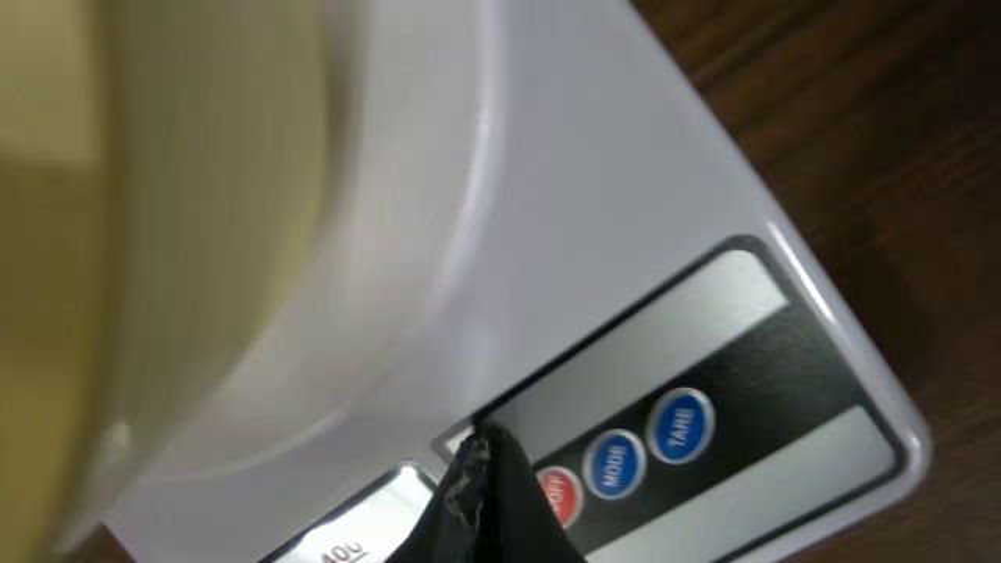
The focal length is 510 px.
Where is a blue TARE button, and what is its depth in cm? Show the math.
Position in the image: (682, 416)
Opposite edges: (648, 426), (713, 426)
Apparent size = 713 - 648 = 65 px
Actual size ≈ 1.2 cm
Depth = focal length * actual size / apparent size = 510 * 1.2 / 65 = 9.4 cm
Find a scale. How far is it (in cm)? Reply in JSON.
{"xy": [642, 330], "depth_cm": 8.7}
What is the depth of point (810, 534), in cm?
9.6
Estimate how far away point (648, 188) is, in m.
0.082
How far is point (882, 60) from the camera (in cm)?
9.2
